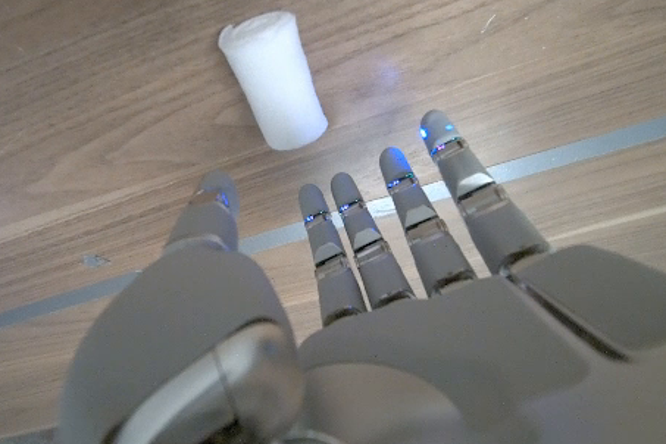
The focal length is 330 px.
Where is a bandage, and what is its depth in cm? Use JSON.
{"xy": [274, 80], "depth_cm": 14.3}
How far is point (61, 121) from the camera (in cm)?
17.6
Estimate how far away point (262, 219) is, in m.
0.241
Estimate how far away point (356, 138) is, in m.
0.202
